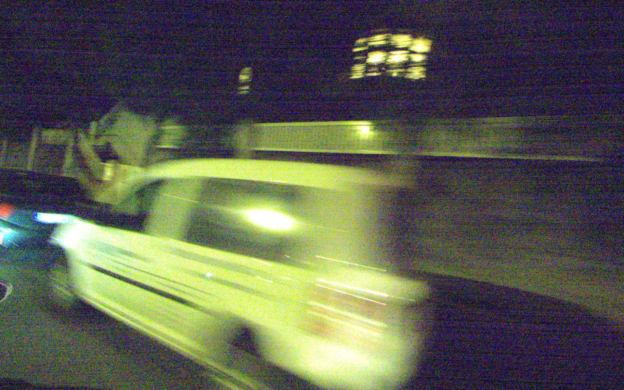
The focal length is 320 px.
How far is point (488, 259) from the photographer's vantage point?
4.95 metres

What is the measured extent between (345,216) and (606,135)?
383cm

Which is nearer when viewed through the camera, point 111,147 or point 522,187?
point 522,187

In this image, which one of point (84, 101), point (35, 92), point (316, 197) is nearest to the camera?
point (316, 197)

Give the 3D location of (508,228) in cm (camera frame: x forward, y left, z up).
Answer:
(485, -295, -37)

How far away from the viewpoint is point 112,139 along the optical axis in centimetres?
1440

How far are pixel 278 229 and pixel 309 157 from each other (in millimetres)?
4915

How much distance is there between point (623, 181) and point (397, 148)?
2.93m

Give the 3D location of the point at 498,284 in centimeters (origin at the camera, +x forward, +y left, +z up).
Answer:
(484, -280, -117)

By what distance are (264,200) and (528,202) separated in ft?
14.0

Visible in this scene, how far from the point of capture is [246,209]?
2.33 m

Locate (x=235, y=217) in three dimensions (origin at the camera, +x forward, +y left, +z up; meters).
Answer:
(2.32, 0.56, -0.09)

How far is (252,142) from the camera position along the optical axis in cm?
777

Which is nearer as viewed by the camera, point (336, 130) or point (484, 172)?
point (484, 172)

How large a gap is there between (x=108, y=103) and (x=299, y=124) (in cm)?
1409

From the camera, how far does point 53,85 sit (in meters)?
13.1

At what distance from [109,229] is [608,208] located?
19.4ft

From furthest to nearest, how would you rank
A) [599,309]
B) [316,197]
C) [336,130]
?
[336,130] → [599,309] → [316,197]

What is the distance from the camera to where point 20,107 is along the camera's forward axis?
1339cm

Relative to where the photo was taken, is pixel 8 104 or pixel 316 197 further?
pixel 8 104

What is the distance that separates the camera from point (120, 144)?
1410cm

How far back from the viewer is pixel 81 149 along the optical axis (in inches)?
496

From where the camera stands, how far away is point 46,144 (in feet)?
48.4
